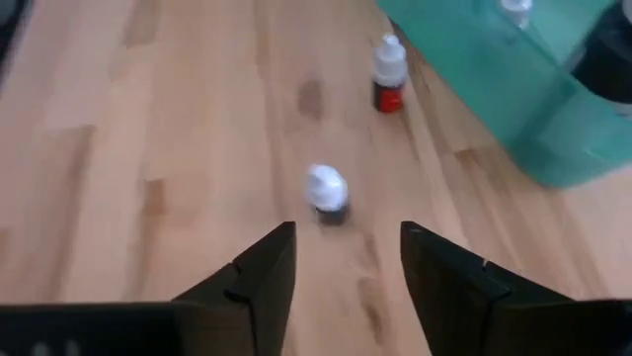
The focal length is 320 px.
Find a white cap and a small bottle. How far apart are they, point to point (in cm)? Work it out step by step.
White cap: at (328, 194), depth ≈ 14.1 cm
Small bottle: at (389, 70), depth ≈ 16.9 cm
Difference across the image ≈ 7.2 cm
Depth difference = 16.9 - 14.1 = 2.8 cm
Distance = sqrt(difference across the image^2 + depth difference^2) = sqrt(7.2^2 + 2.8^2) = 7.7 cm
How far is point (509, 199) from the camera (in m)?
0.165
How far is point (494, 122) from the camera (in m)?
0.176
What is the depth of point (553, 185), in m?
0.163
